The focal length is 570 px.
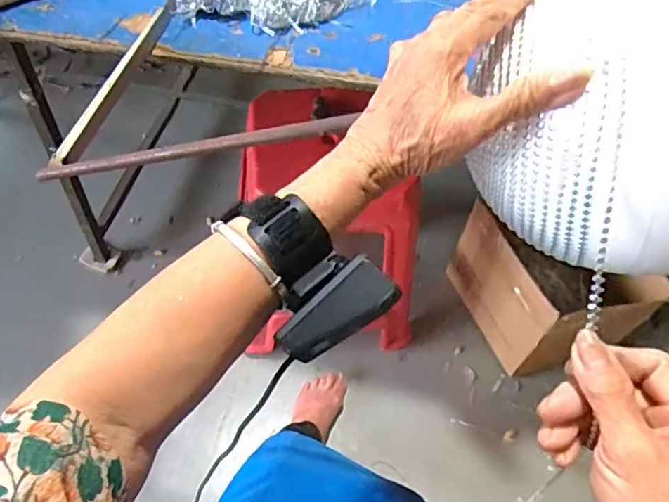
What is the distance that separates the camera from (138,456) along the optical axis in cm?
27.9

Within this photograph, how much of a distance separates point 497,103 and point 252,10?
0.534 meters

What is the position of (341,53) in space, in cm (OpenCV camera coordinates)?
(0.6, -25.3, 72.5)

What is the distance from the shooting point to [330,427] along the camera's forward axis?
45.90 inches

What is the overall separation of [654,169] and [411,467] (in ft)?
3.170

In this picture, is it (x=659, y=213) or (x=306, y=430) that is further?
(x=306, y=430)

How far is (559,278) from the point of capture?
1295mm

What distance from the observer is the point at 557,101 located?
0.306m

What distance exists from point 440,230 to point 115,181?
2.576ft

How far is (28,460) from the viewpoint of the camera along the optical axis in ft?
0.678

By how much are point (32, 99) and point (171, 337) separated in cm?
82.0

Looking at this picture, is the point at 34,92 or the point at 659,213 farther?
the point at 34,92

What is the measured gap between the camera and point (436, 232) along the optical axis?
1.350m

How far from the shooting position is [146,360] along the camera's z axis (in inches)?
10.69

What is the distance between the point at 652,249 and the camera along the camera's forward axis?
1.096ft

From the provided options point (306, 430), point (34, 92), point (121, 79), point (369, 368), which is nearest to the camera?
point (121, 79)

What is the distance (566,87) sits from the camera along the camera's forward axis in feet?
0.990

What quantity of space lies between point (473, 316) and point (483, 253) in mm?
144

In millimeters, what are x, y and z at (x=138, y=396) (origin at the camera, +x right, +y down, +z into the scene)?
(-98, 72, 272)

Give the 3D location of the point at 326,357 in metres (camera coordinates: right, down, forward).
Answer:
(-0.026, 0.228, 1.247)

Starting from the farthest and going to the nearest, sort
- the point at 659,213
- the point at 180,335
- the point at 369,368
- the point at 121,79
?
1. the point at 369,368
2. the point at 121,79
3. the point at 659,213
4. the point at 180,335

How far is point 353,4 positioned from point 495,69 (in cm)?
49.9

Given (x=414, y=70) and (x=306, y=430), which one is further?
(x=306, y=430)
